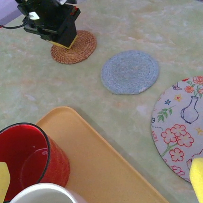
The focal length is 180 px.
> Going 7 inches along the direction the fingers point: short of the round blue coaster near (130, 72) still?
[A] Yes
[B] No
[A] Yes
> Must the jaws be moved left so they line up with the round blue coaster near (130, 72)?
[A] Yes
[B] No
[B] No
